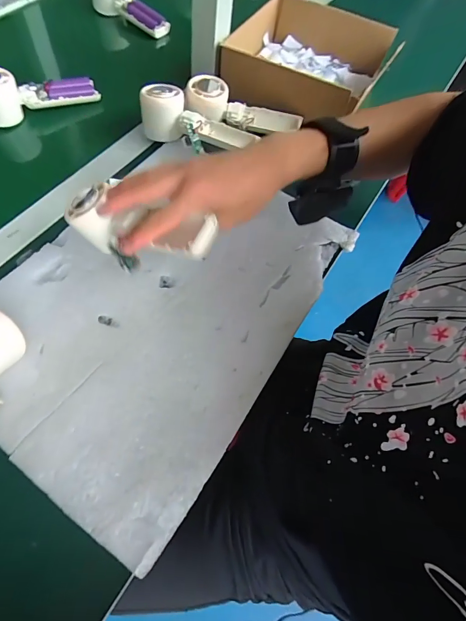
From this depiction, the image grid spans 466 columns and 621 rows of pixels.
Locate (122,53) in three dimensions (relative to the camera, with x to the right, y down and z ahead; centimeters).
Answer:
(-21.9, -50.5, 64.5)

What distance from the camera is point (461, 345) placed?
0.819ft

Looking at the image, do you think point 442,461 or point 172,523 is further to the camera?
point 172,523

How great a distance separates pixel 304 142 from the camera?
30.7 centimetres

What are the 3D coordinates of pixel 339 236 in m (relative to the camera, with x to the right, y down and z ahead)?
(0.127, -0.090, 0.426)

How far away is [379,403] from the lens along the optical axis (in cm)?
28.5

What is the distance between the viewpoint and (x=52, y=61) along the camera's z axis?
690 mm

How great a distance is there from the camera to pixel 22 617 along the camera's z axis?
0.795 feet

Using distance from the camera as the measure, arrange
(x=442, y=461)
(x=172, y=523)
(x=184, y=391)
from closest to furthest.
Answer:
(x=442, y=461), (x=172, y=523), (x=184, y=391)

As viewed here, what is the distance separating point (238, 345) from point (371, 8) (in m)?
0.972

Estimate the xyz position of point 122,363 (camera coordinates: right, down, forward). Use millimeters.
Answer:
(-106, 51, 319)

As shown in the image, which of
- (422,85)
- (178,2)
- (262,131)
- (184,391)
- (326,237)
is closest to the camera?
(184,391)

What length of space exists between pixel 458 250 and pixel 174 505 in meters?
0.287

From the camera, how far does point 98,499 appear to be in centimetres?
26.9

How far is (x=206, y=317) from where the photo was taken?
35.2cm

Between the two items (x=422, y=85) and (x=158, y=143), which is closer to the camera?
(x=158, y=143)

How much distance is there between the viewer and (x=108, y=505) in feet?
0.885

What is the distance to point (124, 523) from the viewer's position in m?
0.267

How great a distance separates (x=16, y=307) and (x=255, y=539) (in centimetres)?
37.6

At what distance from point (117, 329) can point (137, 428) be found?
0.327ft

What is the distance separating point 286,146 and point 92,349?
25.9 centimetres

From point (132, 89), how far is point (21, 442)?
2.399 feet
